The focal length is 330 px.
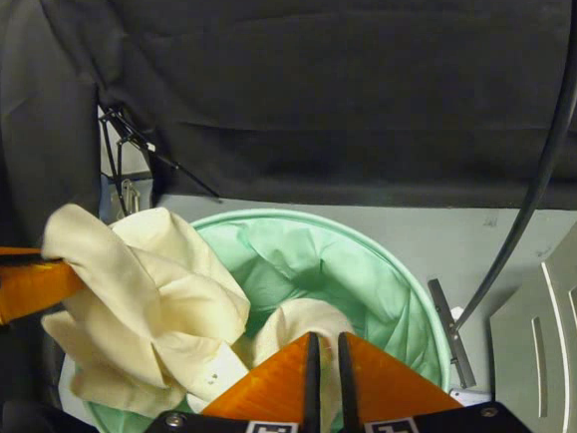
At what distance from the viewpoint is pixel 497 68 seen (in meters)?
0.537

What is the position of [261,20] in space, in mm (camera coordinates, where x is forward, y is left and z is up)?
(581, 71, 489)

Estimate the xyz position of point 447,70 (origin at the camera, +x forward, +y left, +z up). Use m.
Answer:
(0.582, -0.357, 0.372)

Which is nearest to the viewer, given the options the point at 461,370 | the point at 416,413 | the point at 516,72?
the point at 416,413

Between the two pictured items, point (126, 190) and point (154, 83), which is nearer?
point (154, 83)

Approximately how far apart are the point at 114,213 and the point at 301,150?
2.422 feet

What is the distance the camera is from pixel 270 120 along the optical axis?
2.639 feet

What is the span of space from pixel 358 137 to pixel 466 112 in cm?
29.6

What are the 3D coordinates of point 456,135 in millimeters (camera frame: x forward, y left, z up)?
(719, -437, 236)

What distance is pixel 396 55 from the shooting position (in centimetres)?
58.7

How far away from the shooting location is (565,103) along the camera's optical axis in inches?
7.62

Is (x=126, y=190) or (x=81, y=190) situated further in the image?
(x=126, y=190)

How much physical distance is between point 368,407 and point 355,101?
748 mm

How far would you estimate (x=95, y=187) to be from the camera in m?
0.889

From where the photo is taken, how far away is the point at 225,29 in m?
0.613

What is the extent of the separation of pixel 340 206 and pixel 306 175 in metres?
0.159

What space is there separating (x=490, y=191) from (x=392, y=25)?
0.633 metres

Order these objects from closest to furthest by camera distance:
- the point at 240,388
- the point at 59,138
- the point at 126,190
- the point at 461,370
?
the point at 240,388, the point at 461,370, the point at 59,138, the point at 126,190

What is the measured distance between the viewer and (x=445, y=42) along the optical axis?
529mm

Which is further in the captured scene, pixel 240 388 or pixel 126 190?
pixel 126 190

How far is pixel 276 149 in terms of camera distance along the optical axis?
88.5 cm

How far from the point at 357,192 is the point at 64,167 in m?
0.916

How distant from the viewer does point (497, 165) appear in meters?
0.768
